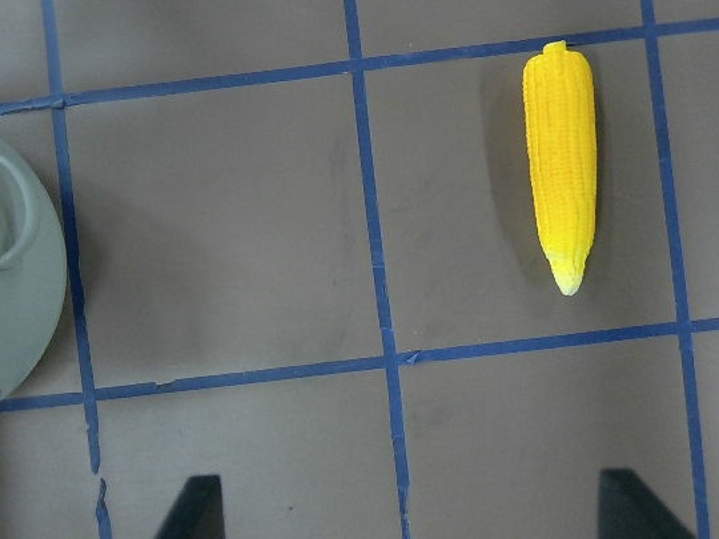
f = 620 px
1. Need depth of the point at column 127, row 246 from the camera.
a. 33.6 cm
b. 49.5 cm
b
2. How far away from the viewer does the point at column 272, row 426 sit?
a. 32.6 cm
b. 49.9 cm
b
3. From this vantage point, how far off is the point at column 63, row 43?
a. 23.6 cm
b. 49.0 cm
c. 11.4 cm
b
